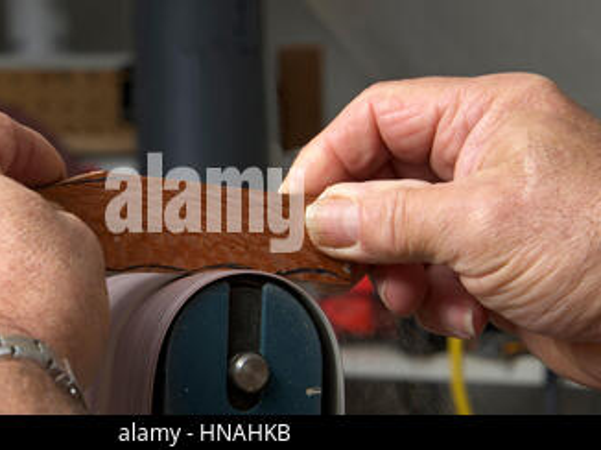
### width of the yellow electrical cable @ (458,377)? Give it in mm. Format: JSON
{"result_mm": 8}

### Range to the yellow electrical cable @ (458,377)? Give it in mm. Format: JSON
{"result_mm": 754}

